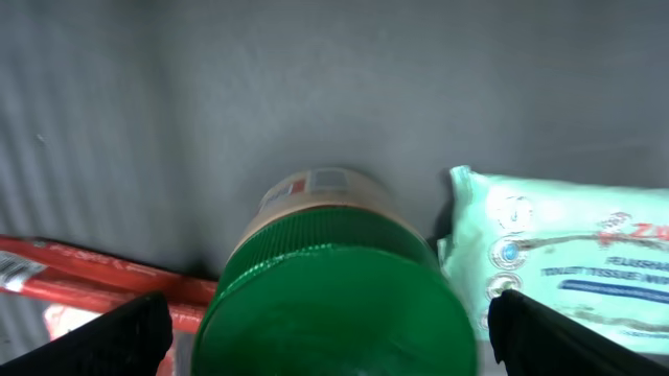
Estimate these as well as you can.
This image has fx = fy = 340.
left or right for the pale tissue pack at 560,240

Confirmed: right.

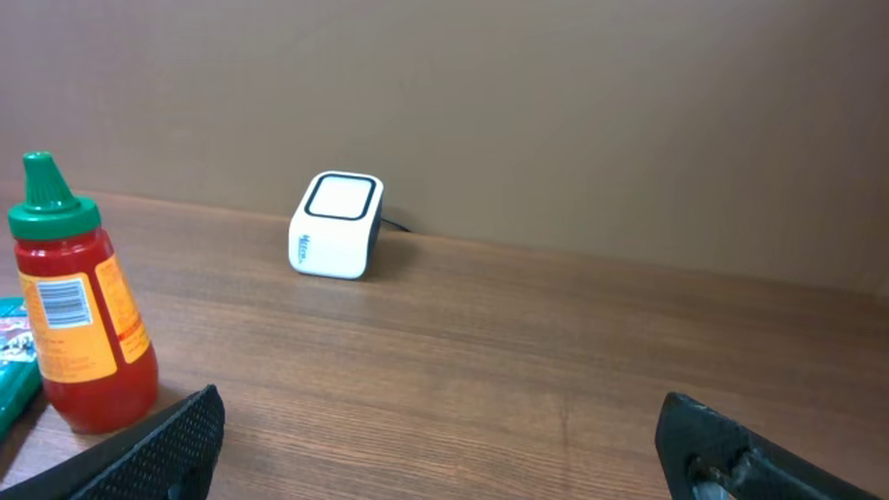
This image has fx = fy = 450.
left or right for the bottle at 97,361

Confirmed: left.

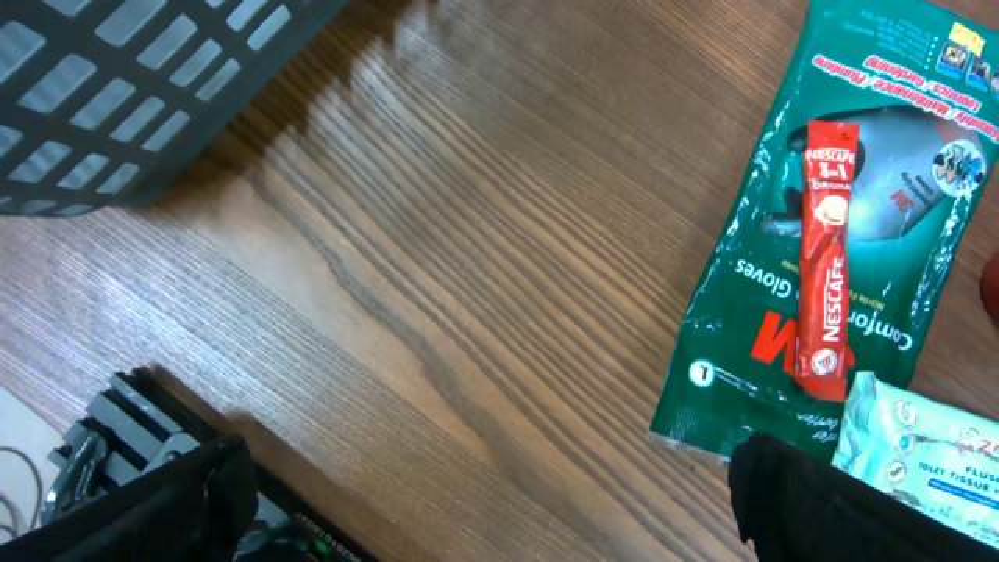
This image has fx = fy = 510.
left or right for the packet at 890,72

Confirmed: right.

